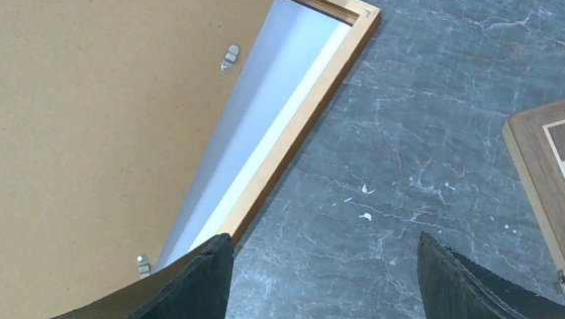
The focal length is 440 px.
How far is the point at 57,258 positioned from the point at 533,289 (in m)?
0.38

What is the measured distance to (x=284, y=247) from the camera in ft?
1.26

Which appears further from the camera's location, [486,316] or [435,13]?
[435,13]

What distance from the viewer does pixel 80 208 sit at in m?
0.35

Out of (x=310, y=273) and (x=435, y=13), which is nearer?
(x=310, y=273)

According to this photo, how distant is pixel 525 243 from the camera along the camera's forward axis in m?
0.34

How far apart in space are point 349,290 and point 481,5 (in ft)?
0.99

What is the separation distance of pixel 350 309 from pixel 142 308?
29.8cm

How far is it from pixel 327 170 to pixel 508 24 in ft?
0.73

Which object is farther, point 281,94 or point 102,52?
point 281,94

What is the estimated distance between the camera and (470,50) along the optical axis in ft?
1.34

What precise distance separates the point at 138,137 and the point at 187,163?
0.04 metres

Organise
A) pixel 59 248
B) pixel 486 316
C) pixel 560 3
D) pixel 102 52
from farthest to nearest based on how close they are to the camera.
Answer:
pixel 560 3 → pixel 59 248 → pixel 102 52 → pixel 486 316

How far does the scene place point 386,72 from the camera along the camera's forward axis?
42.0cm

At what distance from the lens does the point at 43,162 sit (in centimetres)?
33.7

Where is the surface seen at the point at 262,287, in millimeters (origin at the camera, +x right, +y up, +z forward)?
(-17, -112, 378)

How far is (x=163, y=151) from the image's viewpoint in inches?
14.55

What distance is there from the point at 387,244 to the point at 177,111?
20.7cm

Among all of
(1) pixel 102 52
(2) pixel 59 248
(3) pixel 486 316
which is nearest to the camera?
(3) pixel 486 316

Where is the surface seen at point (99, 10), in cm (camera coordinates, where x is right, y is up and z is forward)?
(-12.7, 10.3, 32.7)

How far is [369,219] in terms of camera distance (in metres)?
0.38

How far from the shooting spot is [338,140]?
40.8 cm

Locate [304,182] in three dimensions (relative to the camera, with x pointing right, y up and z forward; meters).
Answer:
(0.021, -0.021, 0.401)
